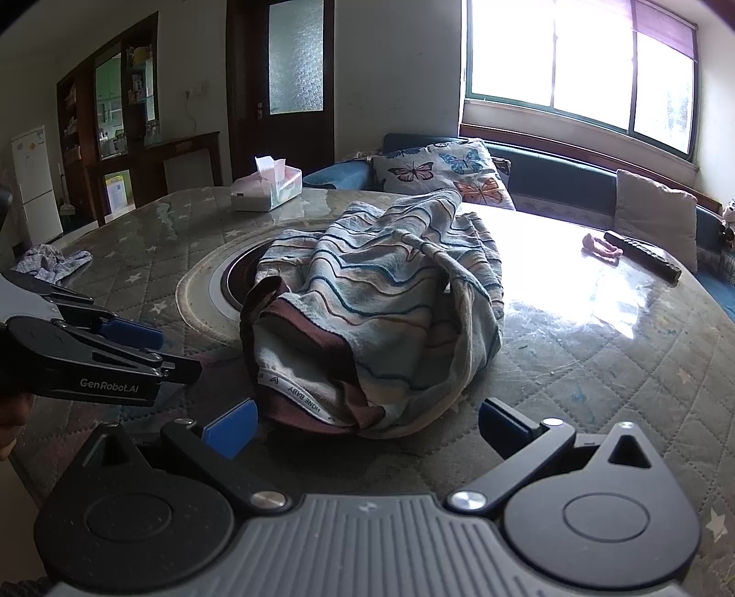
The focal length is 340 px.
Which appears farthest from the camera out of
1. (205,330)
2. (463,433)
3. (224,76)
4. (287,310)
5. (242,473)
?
(224,76)

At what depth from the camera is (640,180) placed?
1.334 meters

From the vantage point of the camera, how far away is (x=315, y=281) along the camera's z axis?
25.8 cm

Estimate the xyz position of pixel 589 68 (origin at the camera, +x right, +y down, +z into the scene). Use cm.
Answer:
(174.1, -195.4, 169.8)

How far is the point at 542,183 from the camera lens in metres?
1.622

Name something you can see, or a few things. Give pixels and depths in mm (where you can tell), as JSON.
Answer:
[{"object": "dark remote", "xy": [643, 257], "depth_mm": 437}, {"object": "small cloth", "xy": [51, 264]}]

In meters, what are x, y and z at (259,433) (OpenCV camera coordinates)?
(-0.065, 0.070, 0.189)

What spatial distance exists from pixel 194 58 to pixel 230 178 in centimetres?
114.6

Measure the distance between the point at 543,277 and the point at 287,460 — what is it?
0.342 metres

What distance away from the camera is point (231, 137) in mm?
2198

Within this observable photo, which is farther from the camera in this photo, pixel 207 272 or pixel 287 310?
pixel 207 272

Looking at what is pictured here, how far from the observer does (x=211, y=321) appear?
29.0cm

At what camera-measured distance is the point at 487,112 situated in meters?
2.101

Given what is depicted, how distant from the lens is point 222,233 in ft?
1.547

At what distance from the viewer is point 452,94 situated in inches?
65.53

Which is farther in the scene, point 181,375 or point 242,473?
point 181,375

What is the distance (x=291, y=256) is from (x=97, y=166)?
2774mm

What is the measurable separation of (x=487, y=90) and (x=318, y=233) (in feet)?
8.411
